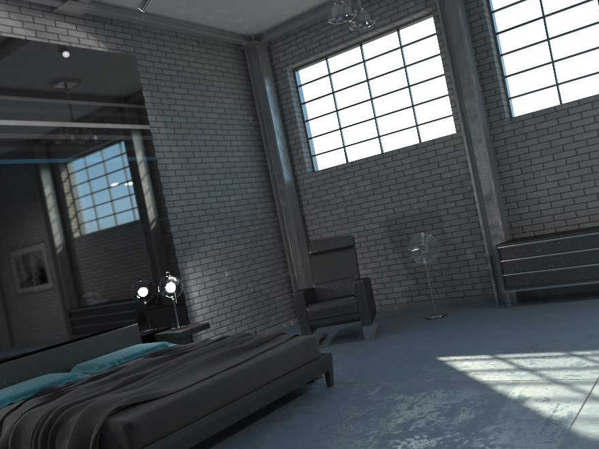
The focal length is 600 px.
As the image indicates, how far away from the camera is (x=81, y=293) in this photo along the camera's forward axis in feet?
18.7

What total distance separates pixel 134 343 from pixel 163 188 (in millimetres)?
1871

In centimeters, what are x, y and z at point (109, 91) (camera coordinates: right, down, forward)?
(-199, -139, 635)

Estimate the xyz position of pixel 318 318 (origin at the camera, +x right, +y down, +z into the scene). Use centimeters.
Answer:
(19, 97, 621)

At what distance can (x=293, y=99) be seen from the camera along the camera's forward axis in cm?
836

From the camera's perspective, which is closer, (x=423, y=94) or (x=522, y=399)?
(x=522, y=399)

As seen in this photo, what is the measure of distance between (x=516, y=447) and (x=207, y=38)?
6341 millimetres

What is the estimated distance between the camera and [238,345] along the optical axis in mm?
4698

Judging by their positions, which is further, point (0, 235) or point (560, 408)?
point (0, 235)

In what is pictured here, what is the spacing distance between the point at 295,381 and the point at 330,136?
183 inches

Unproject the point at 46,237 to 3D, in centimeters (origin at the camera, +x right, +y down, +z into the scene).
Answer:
(-230, 11, 552)

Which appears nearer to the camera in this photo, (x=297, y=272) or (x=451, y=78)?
(x=451, y=78)

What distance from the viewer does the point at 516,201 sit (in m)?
6.67

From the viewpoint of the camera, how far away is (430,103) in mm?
7358

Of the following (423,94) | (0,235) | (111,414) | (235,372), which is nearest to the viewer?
(111,414)

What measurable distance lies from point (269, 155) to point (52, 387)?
4.78m

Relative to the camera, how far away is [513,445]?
287cm

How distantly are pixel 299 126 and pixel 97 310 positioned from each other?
3884 mm

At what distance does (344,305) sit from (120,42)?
3.81m

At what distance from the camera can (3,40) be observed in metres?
5.52

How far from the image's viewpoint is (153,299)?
633 cm

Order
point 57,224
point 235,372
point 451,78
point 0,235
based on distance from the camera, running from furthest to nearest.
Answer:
point 451,78, point 57,224, point 0,235, point 235,372

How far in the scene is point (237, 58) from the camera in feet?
27.4
